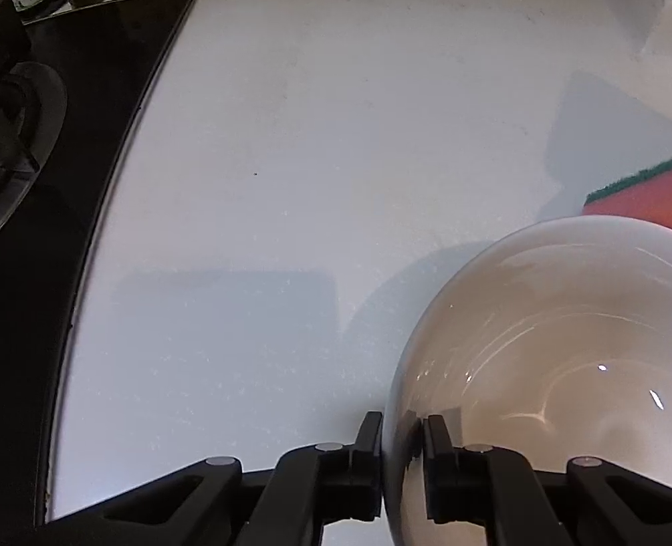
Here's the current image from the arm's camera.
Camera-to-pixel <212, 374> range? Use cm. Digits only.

20.7

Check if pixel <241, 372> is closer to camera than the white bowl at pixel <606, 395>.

No

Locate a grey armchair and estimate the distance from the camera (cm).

Not visible

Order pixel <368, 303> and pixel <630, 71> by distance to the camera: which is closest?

pixel <368, 303>

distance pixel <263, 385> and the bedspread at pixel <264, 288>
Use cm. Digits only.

Not in frame

